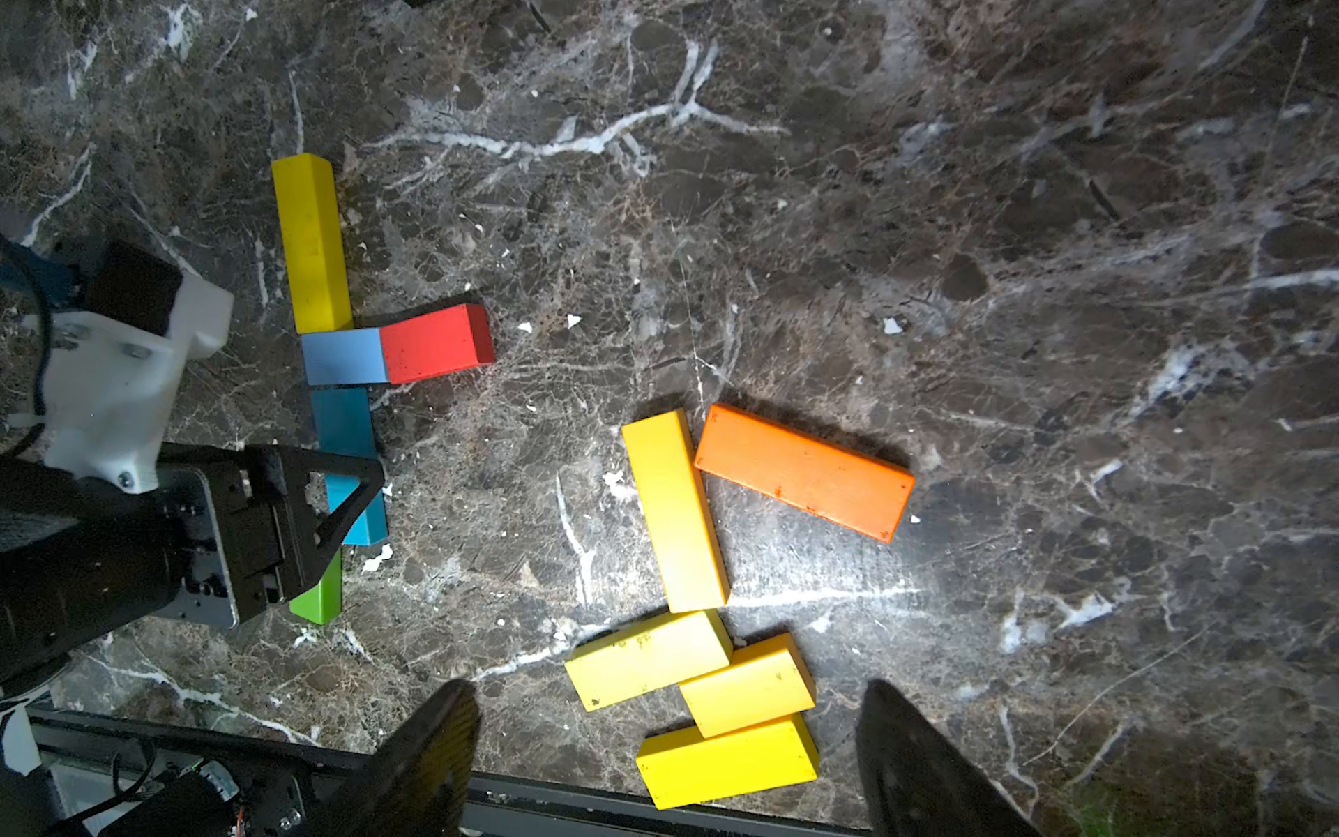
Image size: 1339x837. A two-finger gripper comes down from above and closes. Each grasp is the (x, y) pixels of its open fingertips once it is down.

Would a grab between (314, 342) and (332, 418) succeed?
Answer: No

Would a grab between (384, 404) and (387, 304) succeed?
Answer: Yes

